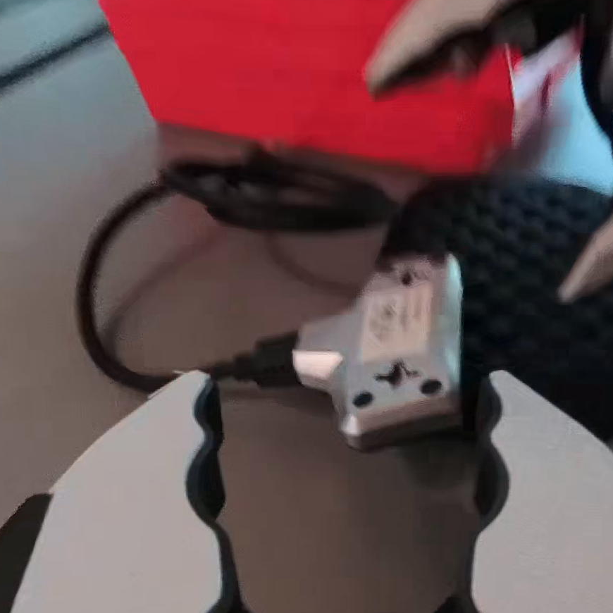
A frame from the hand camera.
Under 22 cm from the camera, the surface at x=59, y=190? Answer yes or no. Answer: no
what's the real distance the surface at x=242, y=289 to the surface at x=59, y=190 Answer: 18 cm
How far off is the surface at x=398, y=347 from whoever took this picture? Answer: 20 cm
